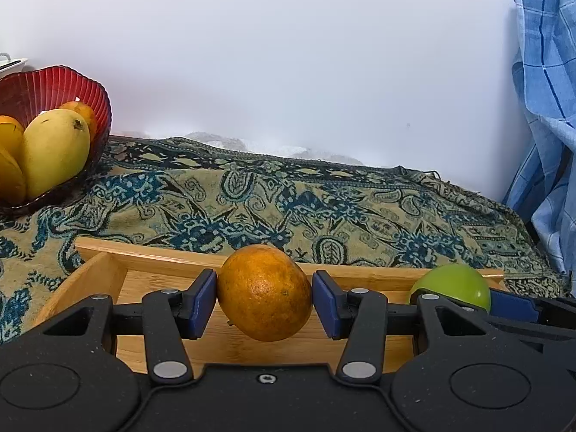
how wide would u say the orange at (x=264, y=291) is
(Unit: cm)
That'd be about 4.8 cm.

depth of the orange at (x=264, y=291)
(Unit: cm)
13.5 cm, roughly.

Report the point-to-point distance between the wooden tray at (x=125, y=272) and the orange at (x=264, y=291). (Unit: cm)
My estimate is 13.1 cm.

Determine whether the wooden tray at (x=125, y=272) or the red bowl at (x=22, y=94) is closer to the camera.
The wooden tray is closest.

